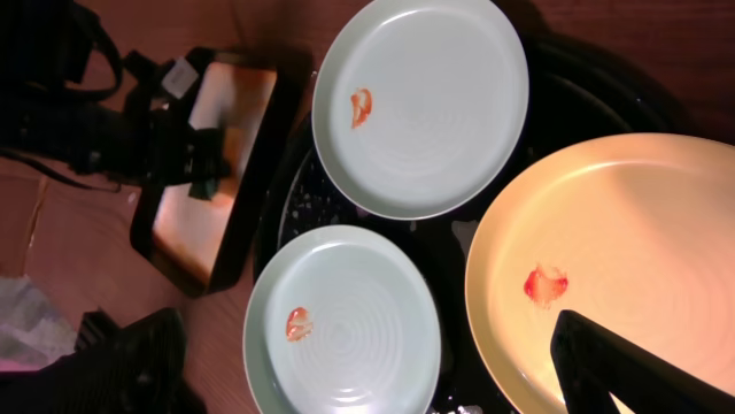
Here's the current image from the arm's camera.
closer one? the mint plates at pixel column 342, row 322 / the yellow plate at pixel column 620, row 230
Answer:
The yellow plate.
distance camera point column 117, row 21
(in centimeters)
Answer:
Roughly 69.6 cm from the viewpoint.
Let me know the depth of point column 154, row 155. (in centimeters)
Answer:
Roughly 35.4 cm from the viewpoint.
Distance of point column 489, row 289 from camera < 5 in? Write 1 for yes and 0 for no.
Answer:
0
